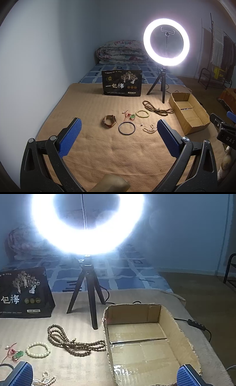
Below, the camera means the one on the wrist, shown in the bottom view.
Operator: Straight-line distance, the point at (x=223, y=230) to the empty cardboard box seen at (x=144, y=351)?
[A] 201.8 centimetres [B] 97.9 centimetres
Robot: A
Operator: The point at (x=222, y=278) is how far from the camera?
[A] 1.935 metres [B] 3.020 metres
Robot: A
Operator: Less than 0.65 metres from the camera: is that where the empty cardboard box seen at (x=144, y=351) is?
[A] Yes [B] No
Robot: A
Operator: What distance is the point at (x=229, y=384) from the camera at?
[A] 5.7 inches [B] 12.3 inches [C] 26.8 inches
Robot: B
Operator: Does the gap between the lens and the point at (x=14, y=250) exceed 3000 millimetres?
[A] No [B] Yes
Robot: A
